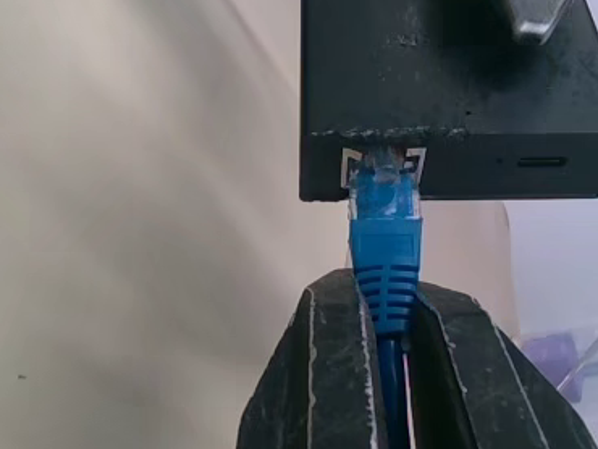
Prompt: Which is closer to where the photo was taken from, pixel <167, 222> or the box at <454, 83>?
Response: The box at <454, 83>.

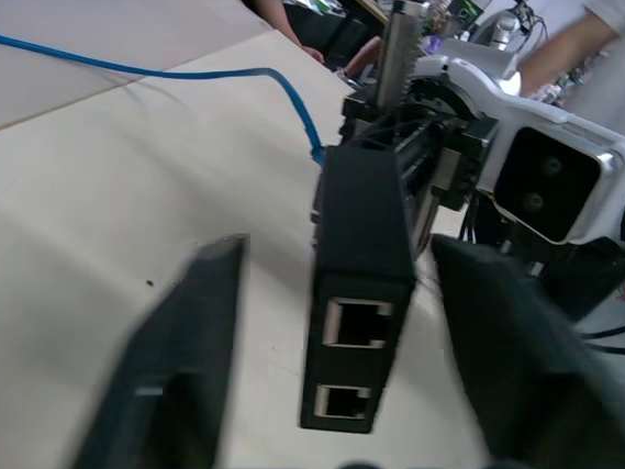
Prompt: Which is closer to where the photo was taken from, the box at <359, 281> or pixel <450, 104>?
Response: The box at <359, 281>.

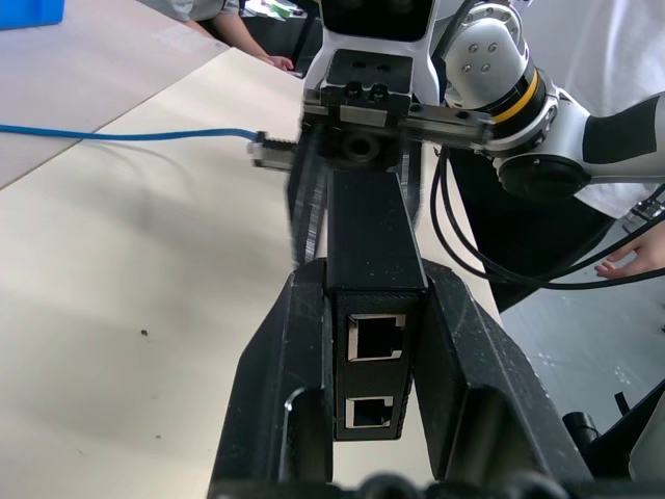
Prompt: Which is closer to where the photo was taken from, pixel <210, 419> or the small matte black rectangular box at <374, 312>?
Response: The small matte black rectangular box at <374, 312>.

